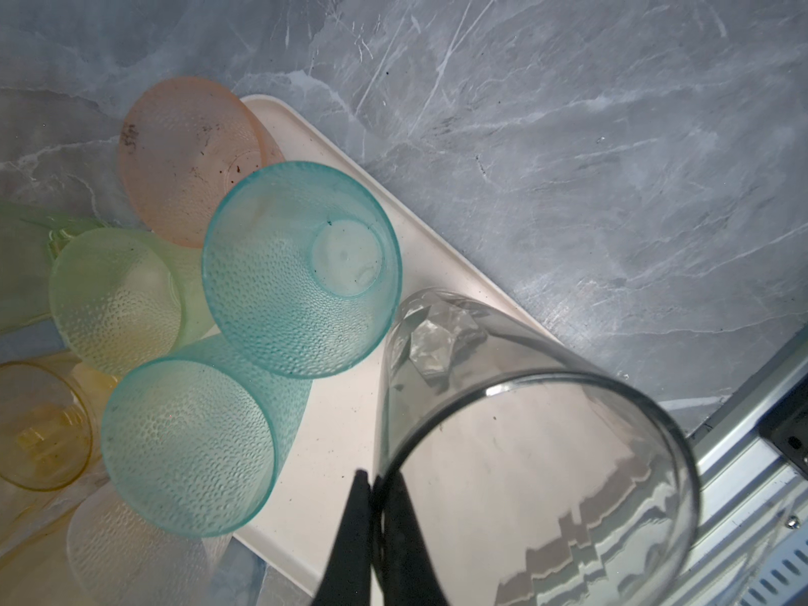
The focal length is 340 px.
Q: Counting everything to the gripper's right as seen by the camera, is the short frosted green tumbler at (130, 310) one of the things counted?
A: no
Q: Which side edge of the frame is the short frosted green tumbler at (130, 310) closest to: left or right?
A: left
